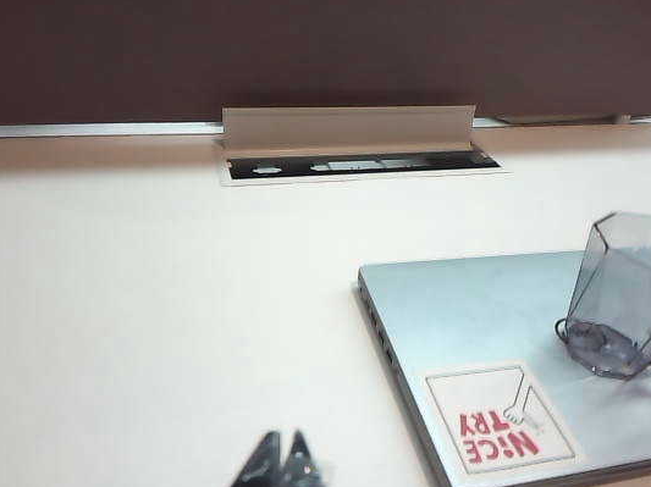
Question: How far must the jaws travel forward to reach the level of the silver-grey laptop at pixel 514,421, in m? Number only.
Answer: 0.20

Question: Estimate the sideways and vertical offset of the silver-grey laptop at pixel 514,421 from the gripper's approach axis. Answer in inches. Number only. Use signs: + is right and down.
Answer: +5, +9

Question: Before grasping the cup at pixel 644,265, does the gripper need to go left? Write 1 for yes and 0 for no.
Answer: 0

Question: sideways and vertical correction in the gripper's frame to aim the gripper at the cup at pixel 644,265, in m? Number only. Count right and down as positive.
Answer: +0.21, +0.12

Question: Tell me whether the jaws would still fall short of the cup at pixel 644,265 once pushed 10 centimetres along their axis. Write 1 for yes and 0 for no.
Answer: 1

